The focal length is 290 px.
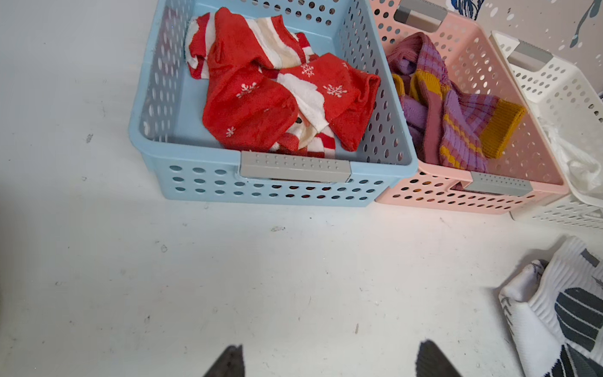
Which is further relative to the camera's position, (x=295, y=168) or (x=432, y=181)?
(x=432, y=181)

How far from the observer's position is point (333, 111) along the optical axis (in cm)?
27.9

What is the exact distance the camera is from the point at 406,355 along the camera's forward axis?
0.242m

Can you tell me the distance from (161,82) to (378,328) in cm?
26.1

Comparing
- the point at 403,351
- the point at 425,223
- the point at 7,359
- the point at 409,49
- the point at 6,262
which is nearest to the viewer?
the point at 7,359

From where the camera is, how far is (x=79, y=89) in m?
0.284

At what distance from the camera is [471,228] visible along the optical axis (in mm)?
335

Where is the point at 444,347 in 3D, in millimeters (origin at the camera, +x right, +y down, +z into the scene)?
(133, 138, 255)

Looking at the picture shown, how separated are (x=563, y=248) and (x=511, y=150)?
0.145 metres

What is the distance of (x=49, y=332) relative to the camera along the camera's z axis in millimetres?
195

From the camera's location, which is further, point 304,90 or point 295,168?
point 304,90

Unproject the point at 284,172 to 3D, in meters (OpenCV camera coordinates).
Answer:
(-0.011, -0.010, 0.201)

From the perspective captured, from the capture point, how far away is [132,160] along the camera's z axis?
0.264m

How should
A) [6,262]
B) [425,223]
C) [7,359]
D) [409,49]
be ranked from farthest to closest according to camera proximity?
[409,49] → [425,223] → [6,262] → [7,359]

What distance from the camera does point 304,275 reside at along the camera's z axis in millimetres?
253

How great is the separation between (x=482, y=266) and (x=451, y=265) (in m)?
0.046

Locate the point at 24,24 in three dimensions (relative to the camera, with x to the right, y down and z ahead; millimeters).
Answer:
(-264, -147, 302)

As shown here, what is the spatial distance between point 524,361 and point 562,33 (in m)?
0.600

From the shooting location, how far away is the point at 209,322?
8.60 inches

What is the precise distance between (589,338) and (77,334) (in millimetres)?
453

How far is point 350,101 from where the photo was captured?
0.288 meters

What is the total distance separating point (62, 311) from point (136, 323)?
0.045 m

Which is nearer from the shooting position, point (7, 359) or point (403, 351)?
point (7, 359)
